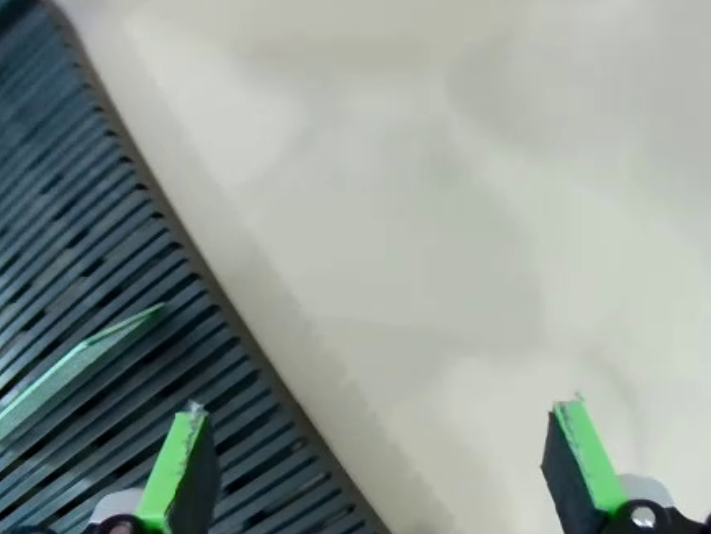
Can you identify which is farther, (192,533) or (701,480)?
(701,480)

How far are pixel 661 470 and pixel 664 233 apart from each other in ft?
0.337

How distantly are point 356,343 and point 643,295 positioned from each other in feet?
0.402

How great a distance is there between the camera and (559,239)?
0.236 meters

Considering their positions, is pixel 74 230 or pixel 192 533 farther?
pixel 74 230

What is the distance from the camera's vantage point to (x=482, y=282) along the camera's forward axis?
0.239 metres

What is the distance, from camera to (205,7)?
271 mm

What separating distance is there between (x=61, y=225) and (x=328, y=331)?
0.425 feet

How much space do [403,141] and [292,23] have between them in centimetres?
8.0

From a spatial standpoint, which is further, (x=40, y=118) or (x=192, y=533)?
(x=40, y=118)

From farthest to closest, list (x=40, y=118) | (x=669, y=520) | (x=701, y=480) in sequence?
(x=40, y=118)
(x=701, y=480)
(x=669, y=520)

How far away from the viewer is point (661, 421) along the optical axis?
0.730 ft

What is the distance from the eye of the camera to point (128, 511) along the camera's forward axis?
9.9 cm

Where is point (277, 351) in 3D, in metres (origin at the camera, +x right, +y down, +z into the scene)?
(-0.033, 0.036, 0.247)

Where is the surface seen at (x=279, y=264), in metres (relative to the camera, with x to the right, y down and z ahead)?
(-0.033, -0.001, 0.252)

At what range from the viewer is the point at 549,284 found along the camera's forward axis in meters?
0.235

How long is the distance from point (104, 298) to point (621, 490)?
21.5 cm

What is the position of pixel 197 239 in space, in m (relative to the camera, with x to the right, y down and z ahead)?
(-0.070, -0.012, 0.257)

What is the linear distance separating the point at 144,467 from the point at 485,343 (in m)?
0.152

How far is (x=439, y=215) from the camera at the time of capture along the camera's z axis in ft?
0.802

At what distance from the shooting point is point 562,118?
24.0 cm

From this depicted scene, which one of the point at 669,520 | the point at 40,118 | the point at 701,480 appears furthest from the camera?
the point at 40,118

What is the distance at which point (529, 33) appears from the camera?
0.246 metres
